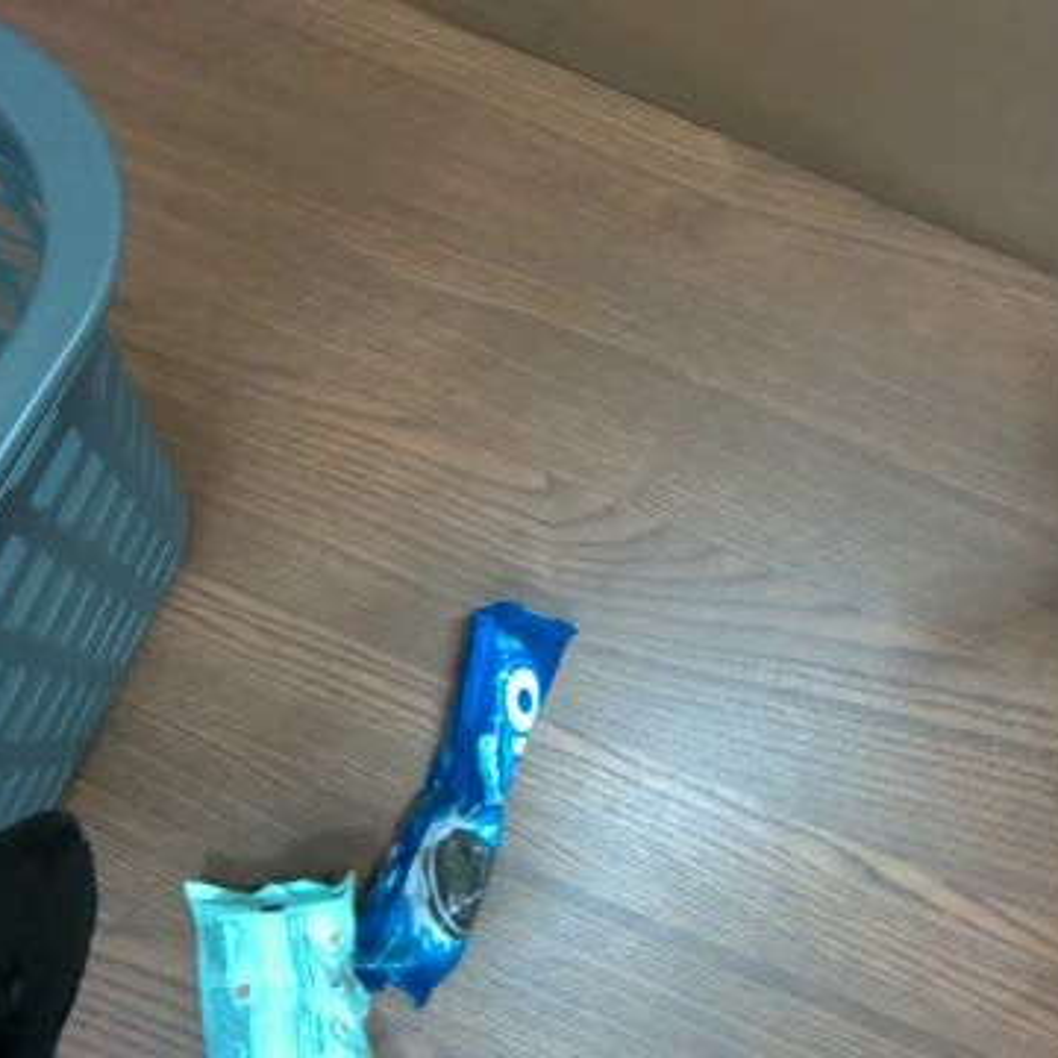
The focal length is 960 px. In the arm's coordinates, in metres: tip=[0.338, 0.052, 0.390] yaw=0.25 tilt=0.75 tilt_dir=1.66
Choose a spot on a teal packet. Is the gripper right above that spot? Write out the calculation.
Teal packet: pixel (274, 936)
Spot straight below the gripper: (466, 822)
Error right in the picture ≈ -0.081 m
Error up in the picture ≈ -0.048 m
Picture right, in the arm's axes = (cos(yaw), sin(yaw)) = (cos(0.25), sin(0.25)) = (0.969, 0.247)
Picture up, in the arm's axes = (-sin(yaw), cos(yaw)) = (-0.247, 0.969)
Move = error right × picture right + error up × picture up = -0.081 × (0.969, 0.247) + (-0.048) × (-0.247, 0.969) = (-0.067, -0.067) m
Goal = tip + move = (0.338, 0.052) + (-0.067, -0.067) = (0.271, -0.015) m
Distance to move = √((-0.067)² + (-0.067)²) = 0.095 m
Lined up (within 0.02 m)? 0.095 ≥ 0.02, so no
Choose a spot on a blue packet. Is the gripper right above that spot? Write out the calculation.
Blue packet: pixel (433, 883)
Spot straight below the gripper: (466, 822)
Error right in the picture ≈ -0.014 m
Error up in the picture ≈ -0.026 m
Picture right, in the arm's axes = (cos(yaw), sin(yaw)) = (cos(0.25), sin(0.25)) = (0.969, 0.247)
Picture up, in the arm's axes = (-sin(yaw), cos(yaw)) = (-0.247, 0.969)
Move = error right × picture right + error up × picture up = -0.014 × (0.969, 0.247) + (-0.026) × (-0.247, 0.969) = (-0.007, -0.029) m
Goal = tip + move = (0.338, 0.052) + (-0.007, -0.029) = (0.331, 0.023) m
Distance to move = √((-0.007)² + (-0.029)²) = 0.030 m
Lined up (within 0.02 m)? 0.030 ≥ 0.02, so no
